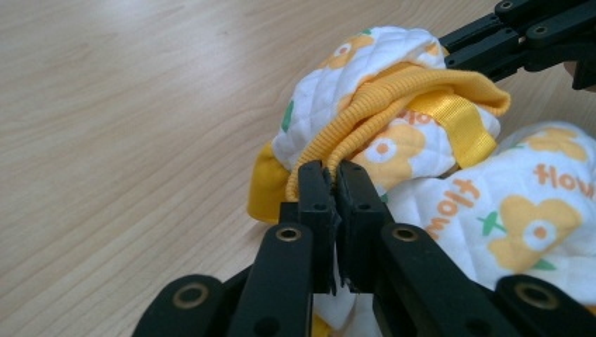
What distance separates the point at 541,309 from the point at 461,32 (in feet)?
0.48

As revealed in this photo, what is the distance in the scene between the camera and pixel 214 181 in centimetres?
19.3

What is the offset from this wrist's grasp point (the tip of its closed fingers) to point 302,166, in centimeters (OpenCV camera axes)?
(-0.8, -0.8, -1.5)

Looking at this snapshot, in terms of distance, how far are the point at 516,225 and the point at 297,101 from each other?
8.6cm

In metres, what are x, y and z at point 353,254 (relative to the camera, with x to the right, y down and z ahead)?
(0.014, 0.022, 0.077)

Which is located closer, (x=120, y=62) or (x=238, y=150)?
(x=238, y=150)

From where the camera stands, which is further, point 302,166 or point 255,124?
point 255,124

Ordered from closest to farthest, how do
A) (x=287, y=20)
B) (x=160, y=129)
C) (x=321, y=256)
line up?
(x=321, y=256)
(x=160, y=129)
(x=287, y=20)

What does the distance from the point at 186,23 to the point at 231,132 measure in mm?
146

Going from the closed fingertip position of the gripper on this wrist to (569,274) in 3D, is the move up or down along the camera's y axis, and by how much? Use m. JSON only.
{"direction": "down", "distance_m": 0.023}

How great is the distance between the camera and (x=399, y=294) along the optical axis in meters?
0.06

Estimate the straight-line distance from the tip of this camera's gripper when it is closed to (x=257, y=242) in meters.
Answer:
0.08

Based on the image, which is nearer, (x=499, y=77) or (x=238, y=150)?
(x=499, y=77)

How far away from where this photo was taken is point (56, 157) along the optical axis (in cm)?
19.4

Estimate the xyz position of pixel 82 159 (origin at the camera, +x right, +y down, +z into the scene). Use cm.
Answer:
(-13.9, -0.6, 19.5)

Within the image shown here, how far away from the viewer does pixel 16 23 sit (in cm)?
26.7

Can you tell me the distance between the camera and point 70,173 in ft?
0.62

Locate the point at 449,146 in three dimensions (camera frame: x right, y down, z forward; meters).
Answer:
(0.048, -0.007, 0.097)

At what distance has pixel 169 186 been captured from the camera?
189 mm

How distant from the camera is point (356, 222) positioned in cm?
7.5

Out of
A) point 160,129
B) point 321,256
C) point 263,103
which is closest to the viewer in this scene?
point 321,256

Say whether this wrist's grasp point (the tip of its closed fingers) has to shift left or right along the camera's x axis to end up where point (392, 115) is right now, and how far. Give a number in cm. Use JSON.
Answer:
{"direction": "right", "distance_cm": 2.1}

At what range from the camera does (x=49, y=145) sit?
7.84 inches

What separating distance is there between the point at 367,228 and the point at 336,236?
0.049 feet

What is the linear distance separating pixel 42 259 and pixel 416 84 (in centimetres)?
19.7

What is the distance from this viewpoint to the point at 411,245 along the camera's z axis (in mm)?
65

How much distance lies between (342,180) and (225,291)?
45 millimetres
